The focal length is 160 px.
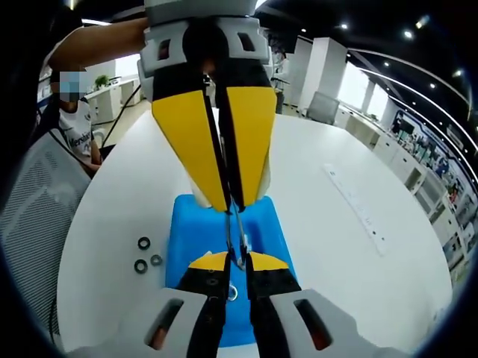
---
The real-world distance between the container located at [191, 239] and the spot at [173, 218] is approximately 0.047 m.
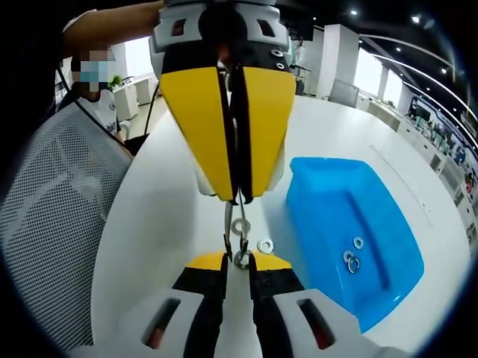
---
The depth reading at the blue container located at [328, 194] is 0.184 m.
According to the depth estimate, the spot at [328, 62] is 2.641 m from the camera.
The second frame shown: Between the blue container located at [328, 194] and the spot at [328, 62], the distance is 4.426 m.
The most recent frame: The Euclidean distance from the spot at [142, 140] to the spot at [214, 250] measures 0.818 m.
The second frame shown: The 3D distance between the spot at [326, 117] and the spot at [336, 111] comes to 0.187 m.
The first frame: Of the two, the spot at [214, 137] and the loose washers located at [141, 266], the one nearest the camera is the spot at [214, 137].
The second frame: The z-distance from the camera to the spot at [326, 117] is 0.439 m.
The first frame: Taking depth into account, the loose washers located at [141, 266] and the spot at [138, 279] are 0.020 m apart.
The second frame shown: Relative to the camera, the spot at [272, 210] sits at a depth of 0.171 m.
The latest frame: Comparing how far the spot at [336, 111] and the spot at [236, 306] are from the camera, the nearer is the spot at [236, 306].
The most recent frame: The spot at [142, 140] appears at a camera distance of 0.710 m.
